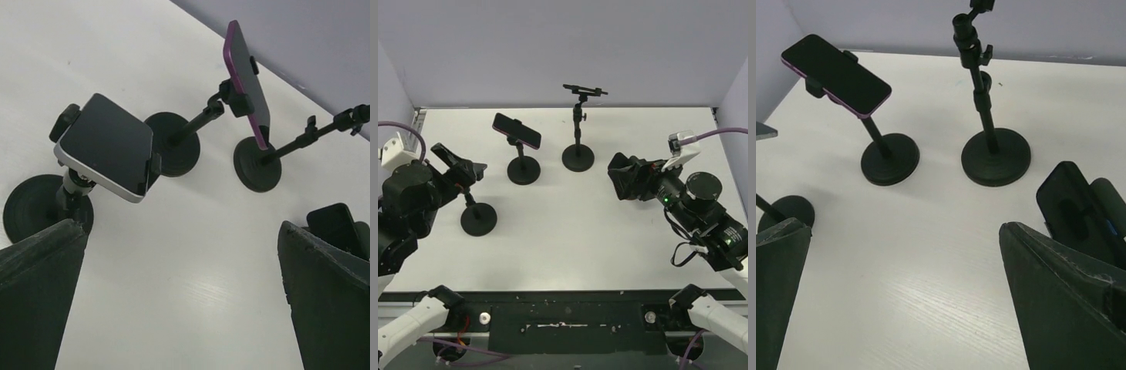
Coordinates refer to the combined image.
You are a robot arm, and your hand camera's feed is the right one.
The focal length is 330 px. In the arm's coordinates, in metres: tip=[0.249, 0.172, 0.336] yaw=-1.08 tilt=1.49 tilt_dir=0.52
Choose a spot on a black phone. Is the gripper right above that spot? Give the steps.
Black phone: at (1086, 216)
Where the gripper would land: (990, 345)
Gap right in the picture ≈ 0.127 m
Gap up in the picture ≈ 0.102 m
Picture right, in the arm's axes = (cos(yaw), sin(yaw)) = (cos(-1.08), sin(-1.08)) = (0.471, -0.882)
Picture up, in the arm's axes = (-sin(yaw), cos(yaw)) = (0.882, 0.471)
Move = gap right × picture right + gap up × picture up = 0.127 × (0.471, -0.882) + 0.102 × (0.882, 0.471) = (0.150, -0.064) m
Goal = tip + move = (0.249, 0.172) + (0.150, -0.064) = (0.399, 0.108) m
Length of the move = √(0.150² + (-0.064)²) = 0.163 m
Lined up (within 0.02 m)? 0.163 ≥ 0.02, so no
